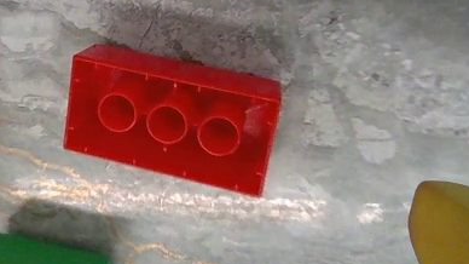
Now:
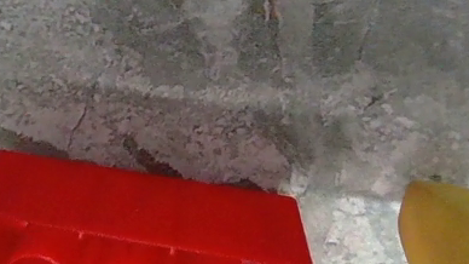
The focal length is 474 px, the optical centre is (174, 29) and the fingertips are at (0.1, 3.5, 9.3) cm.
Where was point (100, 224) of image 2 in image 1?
[158, 71]
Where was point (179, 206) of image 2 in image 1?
[206, 71]
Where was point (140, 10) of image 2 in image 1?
out of view
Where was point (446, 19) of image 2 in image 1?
out of view
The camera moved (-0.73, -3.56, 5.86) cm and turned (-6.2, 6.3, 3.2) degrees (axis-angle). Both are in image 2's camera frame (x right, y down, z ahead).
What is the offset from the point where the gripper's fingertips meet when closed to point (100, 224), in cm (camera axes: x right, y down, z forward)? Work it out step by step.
In image 1: (158, 71)
Lens distortion: small
Without the rotation = (158, 71) rotated by (6.2, -6.3, -3.2) degrees = (107, 22)
Parallax in y = 22 - 224 = -202 px
Pixels from centre = 22 - 29 = -7 px
Depth = (focal length * move down - pixels from centre * move ahead) / parallax = (474 * (-3.56) - (-7) * 5.86) / (-202) = (-1687.44 - (-41.02)) / (-202) = -1646.42 / (-202) = 8.2 cm
Right of the camera = (x - centre x) * depth / focal length = (100 - 174) * 8.2 / 474 = -1.3 cm
Down from the camera = (y - centre y) * depth / focal length = (224 - 29) * 8.2 / 474 = 3.4 cm
From the fingertips = (right, down, depth) - fingertips = (-1.3, 3.4, 8.2) - (0.1, 3.5, 9.3) = (-1.4, -0.1, -1.1) cm
If I closed now, would that point be between the fingertips? yes
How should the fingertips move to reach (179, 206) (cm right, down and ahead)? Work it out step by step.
In image 1: (206, 71)
Lens distortion: small
Without the rotation = (206, 71) rotated by (6.2, -6.3, -3.2) degrees = (155, 19)
Parallax in y = 19 - 206 = -187 px
Pixels from centre = 19 - 29 = -10 px
Depth = (focal length * move down - pixels from centre * move ahead) / parallax = (474 * (-3.56) - (-10) * 5.86) / (-187) = (-1687.44 - (-58.6)) / (-187) = -1628.84 / (-187) = 8.7 cm
Right of the camera = (x - centre x) * depth / focal length = (179 - 174) * 8.7 / 474 = 0.1 cm
Down from the camera = (y - centre y) * depth / focal length = (206 - 29) * 8.7 / 474 = 3.2 cm
From the fingertips = (right, down, depth) - fingertips = (0.1, 3.2, 8.7) - (0.1, 3.5, 9.3) = (0.0, -0.3, -0.6) cm
If I closed now, would that point be between the fingertips? yes
